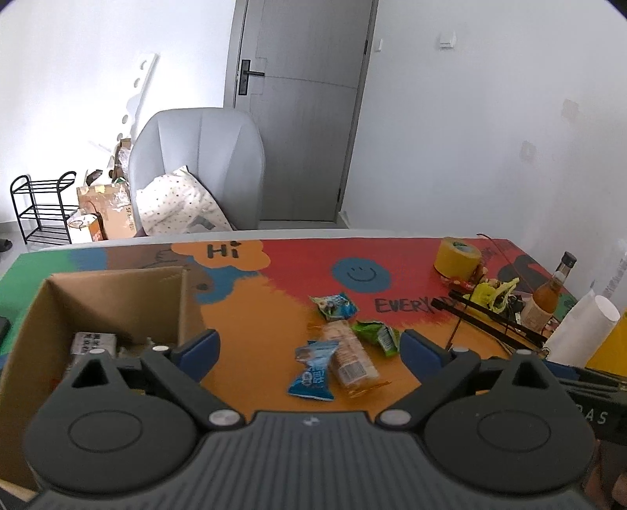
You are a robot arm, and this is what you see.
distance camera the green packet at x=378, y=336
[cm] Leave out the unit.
32.0
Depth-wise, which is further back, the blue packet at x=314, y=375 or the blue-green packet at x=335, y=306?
blue-green packet
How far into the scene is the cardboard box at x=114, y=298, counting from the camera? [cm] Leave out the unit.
23.4
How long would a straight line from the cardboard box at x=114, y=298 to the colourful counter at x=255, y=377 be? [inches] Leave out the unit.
6.4
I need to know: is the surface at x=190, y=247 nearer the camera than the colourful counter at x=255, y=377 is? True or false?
false
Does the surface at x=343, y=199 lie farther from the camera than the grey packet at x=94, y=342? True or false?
true
